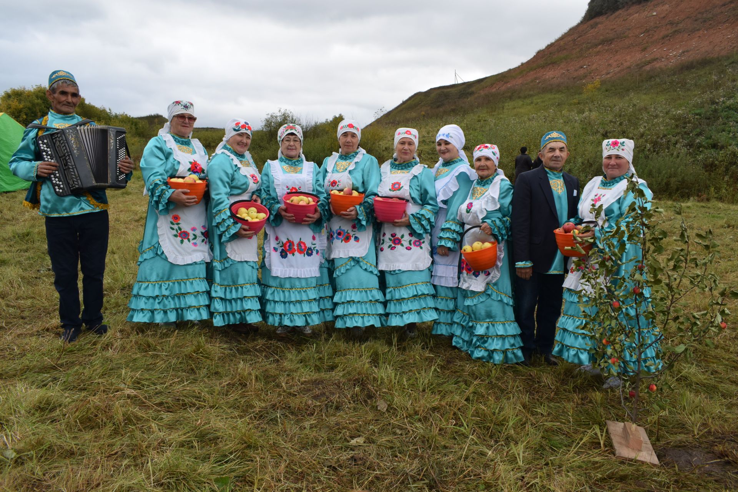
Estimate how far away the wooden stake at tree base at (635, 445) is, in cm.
289.3
